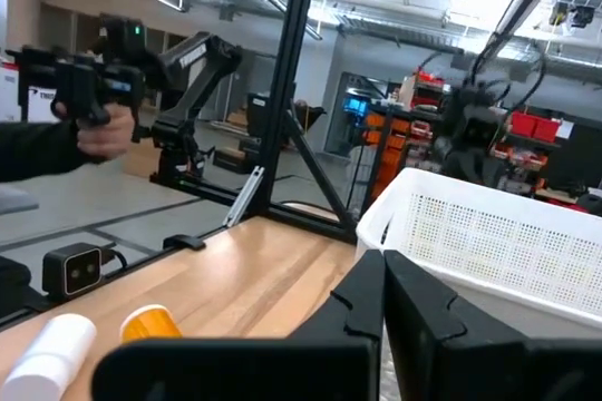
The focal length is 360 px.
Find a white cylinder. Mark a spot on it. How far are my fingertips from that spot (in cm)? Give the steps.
Where the fingertips would meet: pixel (380, 263), depth ≈ 10.9 cm
White cylinder: pixel (47, 367), depth ≈ 26.5 cm
Ahead = object depth - fingertip depth = 26.5 - 10.9 = 15.6 cm
Right of the fingertips ≈ -23.3 cm
Down from the fingertips ≈ 10.5 cm
Total distance = √(ahead² + right² + down²) = √(15.6² + (-23.3)² + 10.5²) = 29.9 cm
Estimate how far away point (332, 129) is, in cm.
490.2
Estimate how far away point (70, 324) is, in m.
0.30
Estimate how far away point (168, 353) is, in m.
0.03
